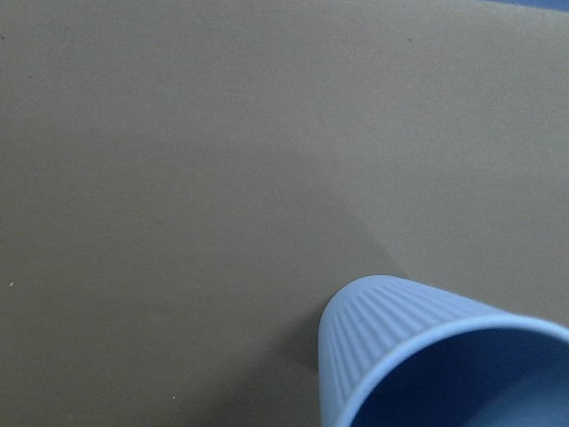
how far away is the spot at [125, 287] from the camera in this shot 22.0 cm
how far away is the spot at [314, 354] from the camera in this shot 22.9 cm
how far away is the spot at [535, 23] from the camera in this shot 22.5 cm
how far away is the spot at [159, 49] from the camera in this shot 21.4 cm
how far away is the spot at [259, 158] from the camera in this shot 22.0 cm
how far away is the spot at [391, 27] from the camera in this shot 22.0 cm
